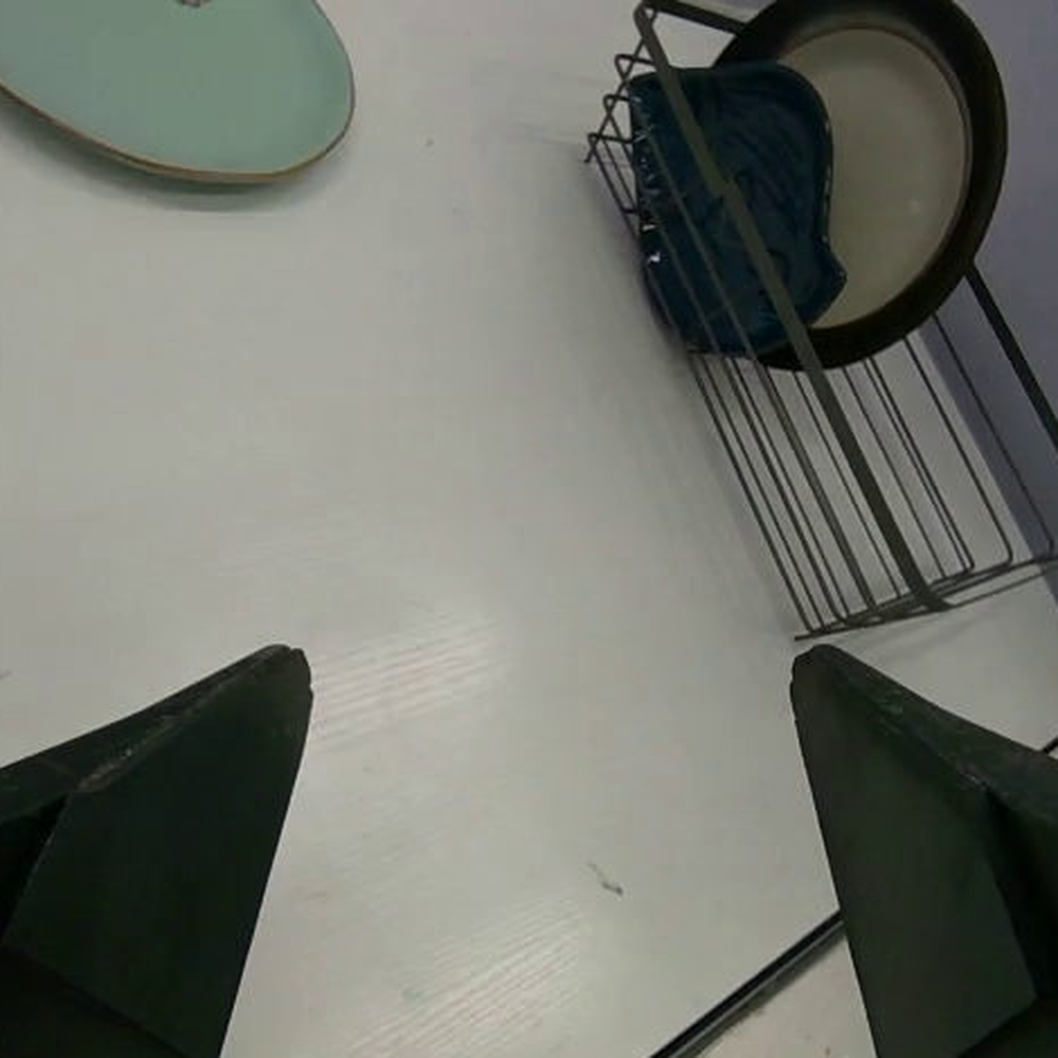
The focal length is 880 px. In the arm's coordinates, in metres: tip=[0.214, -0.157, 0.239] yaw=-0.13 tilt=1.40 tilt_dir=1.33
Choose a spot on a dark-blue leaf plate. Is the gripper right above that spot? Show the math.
Dark-blue leaf plate: pixel (786, 183)
Spot straight below the gripper: (233, 846)
Gap right in the image: about 0.212 m
Gap up in the image: about 0.361 m
Image right, in the arm's axes = (cos(yaw), sin(yaw)) = (cos(-0.13), sin(-0.13)) = (0.992, -0.130)
Image up, in the arm's axes = (-sin(yaw), cos(yaw)) = (0.130, 0.992)
Move = gap right * image right + gap up * image up = 0.212 * (0.992, -0.130) + 0.361 * (0.130, 0.992) = (0.257, 0.331) m
New position = tip + move = (0.214, -0.157) + (0.257, 0.331) = (0.471, 0.174) m
Length of the move = sqrt(0.257^2 + 0.331^2) = 0.419 m
Lined up (within 0.02 m)? 0.419 >= 0.02, so no
